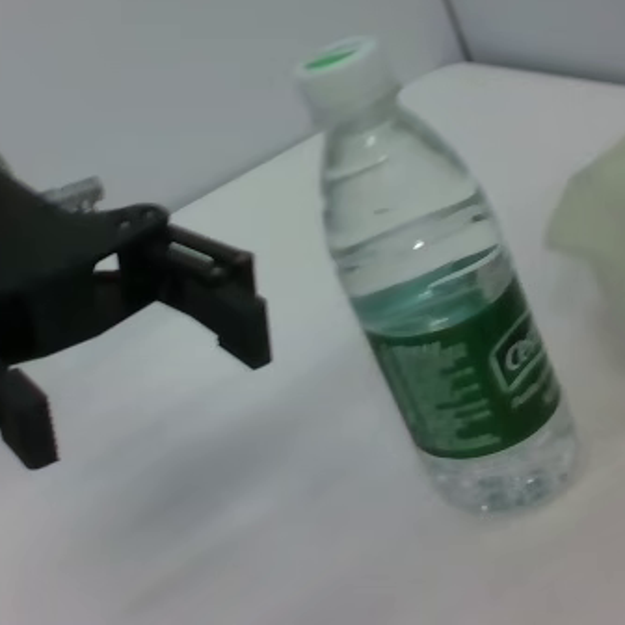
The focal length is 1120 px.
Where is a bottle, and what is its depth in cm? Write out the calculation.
Location: (447, 309)
Opposite edges: (338, 45), (517, 508)
Apparent size = √((517 - 338)² + (508 - 45)²) = 496 px
Real size ≈ 18.2 cm
Depth = focal length × real size / apparent size = 1120 × 18.2 / 496 = 41.1 cm
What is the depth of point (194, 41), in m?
0.845
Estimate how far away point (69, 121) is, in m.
0.824
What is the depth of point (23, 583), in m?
0.501
